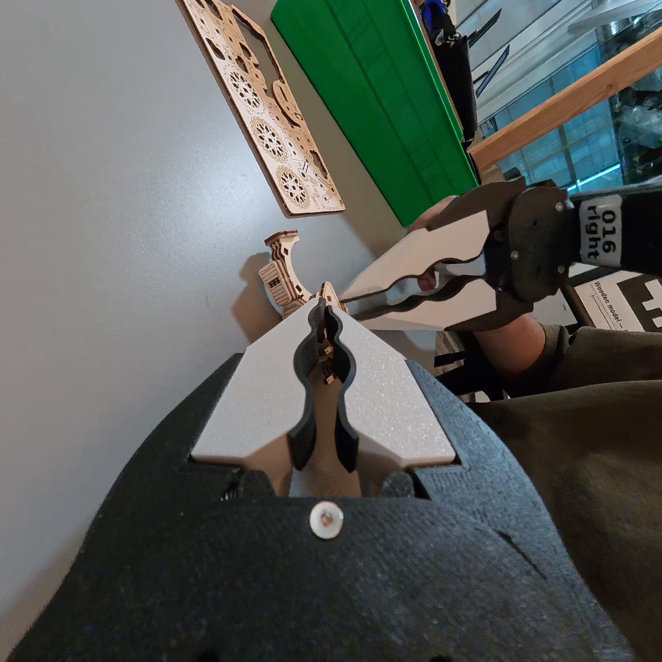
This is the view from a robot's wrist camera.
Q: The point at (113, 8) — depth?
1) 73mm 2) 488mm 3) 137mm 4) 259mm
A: 3)
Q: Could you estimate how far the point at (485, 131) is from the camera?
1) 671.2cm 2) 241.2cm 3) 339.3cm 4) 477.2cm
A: 4)
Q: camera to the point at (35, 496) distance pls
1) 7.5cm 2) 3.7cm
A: 1)
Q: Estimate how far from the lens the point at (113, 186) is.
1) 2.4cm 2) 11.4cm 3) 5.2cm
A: 2)
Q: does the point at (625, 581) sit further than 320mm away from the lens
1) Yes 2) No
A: 2)
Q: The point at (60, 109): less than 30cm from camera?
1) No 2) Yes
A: 2)
